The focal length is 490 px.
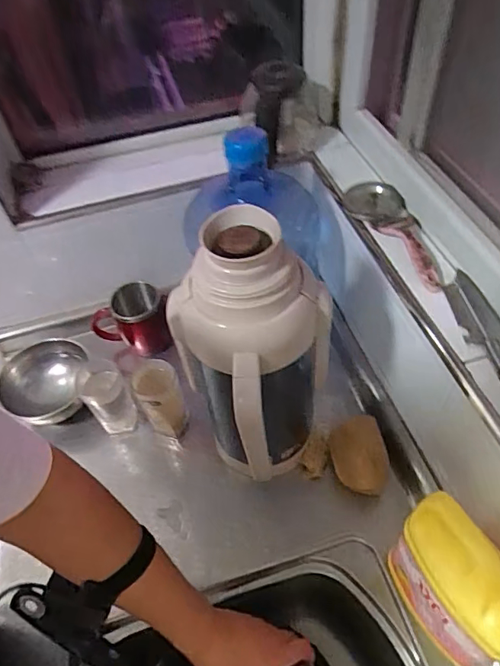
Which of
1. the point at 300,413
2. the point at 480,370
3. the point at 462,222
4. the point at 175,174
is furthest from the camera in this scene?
the point at 175,174

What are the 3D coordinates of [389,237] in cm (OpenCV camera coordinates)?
(19.0, -13.0, 66.3)

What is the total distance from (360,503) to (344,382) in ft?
0.641

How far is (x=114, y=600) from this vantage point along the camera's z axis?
46.4 centimetres

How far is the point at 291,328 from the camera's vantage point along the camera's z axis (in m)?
0.493

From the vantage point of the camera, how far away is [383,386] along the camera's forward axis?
0.748m

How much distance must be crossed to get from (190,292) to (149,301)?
358 millimetres

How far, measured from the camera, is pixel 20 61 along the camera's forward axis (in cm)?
105.8

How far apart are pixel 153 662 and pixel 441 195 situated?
700 millimetres

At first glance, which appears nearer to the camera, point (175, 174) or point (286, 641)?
point (286, 641)

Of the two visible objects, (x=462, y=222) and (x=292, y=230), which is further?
(x=292, y=230)

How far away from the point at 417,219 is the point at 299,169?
22.6 cm

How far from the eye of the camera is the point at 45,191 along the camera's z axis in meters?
0.806

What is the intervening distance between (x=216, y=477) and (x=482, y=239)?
0.485 m

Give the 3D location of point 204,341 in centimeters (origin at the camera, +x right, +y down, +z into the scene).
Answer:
(-4.7, 0.8, 50.8)

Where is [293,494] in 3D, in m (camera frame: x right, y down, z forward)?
(0.063, 0.235, 0.715)

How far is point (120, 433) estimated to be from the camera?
782 mm

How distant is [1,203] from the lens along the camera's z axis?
71.1 cm

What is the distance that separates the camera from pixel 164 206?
2.483 feet

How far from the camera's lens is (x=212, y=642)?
50.1 cm

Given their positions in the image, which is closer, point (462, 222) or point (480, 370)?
point (480, 370)

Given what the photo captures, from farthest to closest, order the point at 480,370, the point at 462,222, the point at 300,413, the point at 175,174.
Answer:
the point at 175,174, the point at 300,413, the point at 462,222, the point at 480,370

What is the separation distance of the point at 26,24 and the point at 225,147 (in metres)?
0.692
